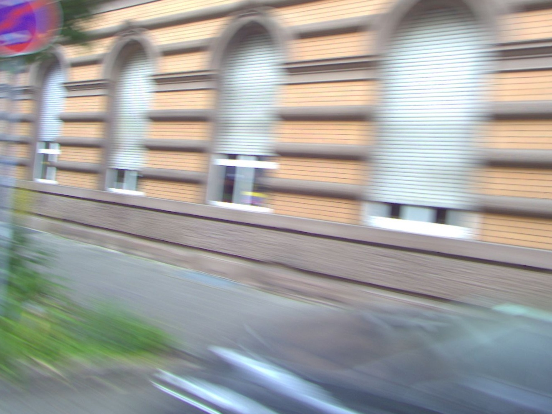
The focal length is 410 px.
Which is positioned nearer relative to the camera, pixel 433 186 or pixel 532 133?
pixel 532 133

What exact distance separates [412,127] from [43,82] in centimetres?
1013

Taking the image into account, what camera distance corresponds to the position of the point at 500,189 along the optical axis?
17.2 feet

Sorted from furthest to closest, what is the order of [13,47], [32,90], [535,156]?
[32,90] → [535,156] → [13,47]

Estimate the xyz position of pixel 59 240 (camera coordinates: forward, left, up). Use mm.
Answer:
(9370, 4949, -739)

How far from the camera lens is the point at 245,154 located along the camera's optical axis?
25.4 feet

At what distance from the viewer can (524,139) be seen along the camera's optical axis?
5.12 metres

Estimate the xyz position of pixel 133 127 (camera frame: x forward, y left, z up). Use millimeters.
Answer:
(9366, 3232, 1722)

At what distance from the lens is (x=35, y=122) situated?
11261 millimetres

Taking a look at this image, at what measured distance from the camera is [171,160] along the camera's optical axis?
8257 millimetres

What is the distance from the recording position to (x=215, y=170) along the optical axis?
316 inches

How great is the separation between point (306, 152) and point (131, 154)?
4.72 meters

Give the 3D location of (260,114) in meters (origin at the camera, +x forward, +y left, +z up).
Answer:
(7.61, 0.29, 1.63)

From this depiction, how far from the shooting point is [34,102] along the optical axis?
1125cm

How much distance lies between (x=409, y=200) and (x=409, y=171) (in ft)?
1.39

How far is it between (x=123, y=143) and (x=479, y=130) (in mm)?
7450

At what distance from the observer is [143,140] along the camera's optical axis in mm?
8573

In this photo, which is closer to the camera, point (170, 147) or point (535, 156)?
point (535, 156)

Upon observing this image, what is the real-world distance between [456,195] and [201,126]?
466 cm

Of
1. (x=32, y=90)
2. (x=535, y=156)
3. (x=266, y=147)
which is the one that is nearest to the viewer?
(x=535, y=156)

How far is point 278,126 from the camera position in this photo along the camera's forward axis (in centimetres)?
697

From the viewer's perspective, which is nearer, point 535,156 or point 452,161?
point 535,156

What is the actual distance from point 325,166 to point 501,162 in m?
2.43
